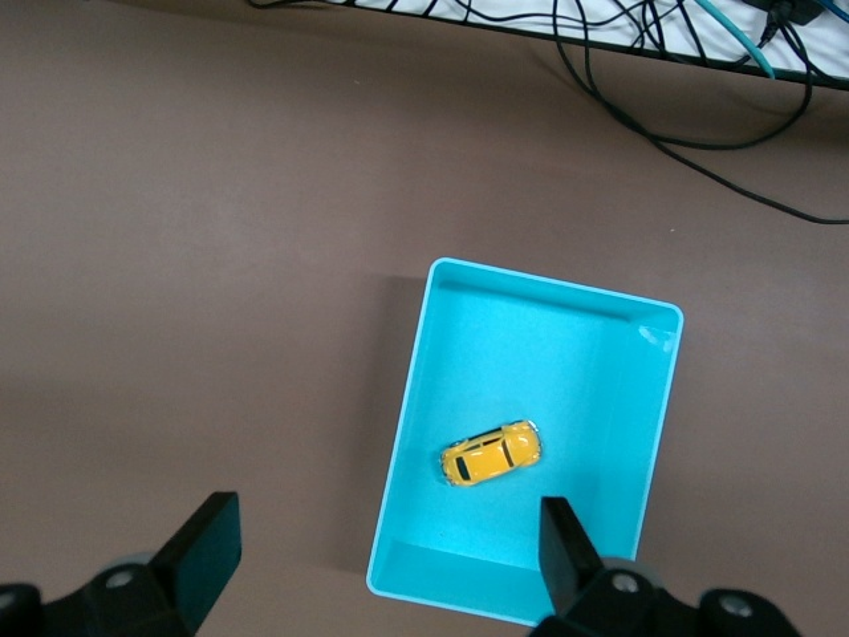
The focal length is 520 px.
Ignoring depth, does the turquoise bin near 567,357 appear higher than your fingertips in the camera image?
yes
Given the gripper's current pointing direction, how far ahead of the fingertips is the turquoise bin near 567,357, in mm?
399
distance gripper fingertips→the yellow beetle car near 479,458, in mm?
387
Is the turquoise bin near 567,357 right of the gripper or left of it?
right
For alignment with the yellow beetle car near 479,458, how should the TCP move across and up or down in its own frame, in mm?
right by 68 / down by 127
